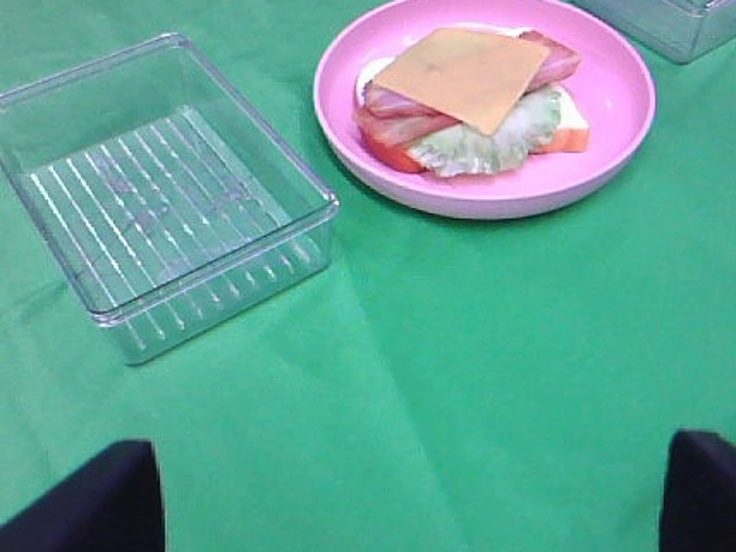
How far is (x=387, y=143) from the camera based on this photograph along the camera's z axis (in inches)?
19.59

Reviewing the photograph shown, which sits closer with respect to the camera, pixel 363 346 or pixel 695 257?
pixel 363 346

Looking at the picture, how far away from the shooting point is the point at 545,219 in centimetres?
48.9

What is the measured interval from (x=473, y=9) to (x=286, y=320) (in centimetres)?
27.9

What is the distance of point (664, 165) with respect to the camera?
0.515 m

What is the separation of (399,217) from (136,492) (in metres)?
0.393

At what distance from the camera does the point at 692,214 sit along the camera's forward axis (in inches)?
19.20

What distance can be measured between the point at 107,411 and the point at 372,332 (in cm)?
13.5

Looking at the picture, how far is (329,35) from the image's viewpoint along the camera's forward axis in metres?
0.616

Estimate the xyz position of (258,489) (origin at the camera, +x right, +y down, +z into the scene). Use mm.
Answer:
(-49, 97, 388)

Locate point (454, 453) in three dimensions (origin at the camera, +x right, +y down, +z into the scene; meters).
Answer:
(0.041, 0.083, 0.396)

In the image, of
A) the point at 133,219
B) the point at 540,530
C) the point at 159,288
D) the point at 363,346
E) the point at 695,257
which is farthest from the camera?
the point at 133,219

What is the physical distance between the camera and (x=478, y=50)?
539 mm

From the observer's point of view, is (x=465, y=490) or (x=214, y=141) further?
(x=214, y=141)

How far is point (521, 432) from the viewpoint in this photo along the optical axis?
1.314 feet

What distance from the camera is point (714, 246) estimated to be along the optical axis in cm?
47.0

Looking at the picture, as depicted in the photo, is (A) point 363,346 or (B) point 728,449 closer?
(B) point 728,449

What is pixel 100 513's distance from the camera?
0.099 meters

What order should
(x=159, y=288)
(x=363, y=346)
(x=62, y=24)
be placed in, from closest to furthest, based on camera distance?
(x=159, y=288) → (x=363, y=346) → (x=62, y=24)

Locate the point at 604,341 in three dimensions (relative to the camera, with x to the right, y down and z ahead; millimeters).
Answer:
(122, 34, 432)

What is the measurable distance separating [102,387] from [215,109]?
19.6 centimetres

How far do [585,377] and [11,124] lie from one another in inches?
14.21

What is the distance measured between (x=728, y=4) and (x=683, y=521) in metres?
0.535
